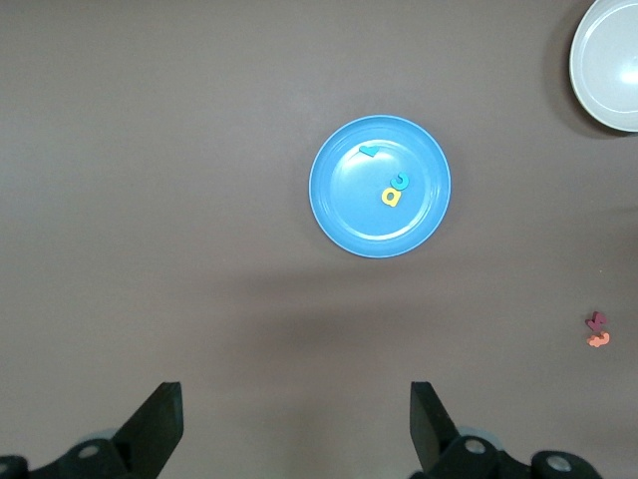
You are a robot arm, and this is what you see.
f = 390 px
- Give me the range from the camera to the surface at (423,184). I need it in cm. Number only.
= 55.1
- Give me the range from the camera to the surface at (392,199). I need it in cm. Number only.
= 55.5
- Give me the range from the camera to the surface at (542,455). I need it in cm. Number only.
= 9.9
